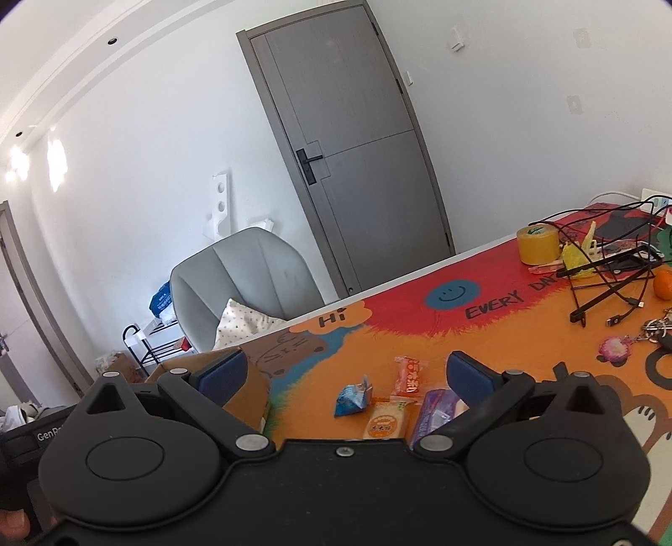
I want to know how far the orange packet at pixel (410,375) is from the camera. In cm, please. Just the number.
31.6
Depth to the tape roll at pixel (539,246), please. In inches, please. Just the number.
17.0
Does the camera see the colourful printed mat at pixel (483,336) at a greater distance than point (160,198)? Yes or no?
no
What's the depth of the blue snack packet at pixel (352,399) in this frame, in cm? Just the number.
30.7
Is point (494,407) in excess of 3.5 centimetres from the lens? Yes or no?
yes
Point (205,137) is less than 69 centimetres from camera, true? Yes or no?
no
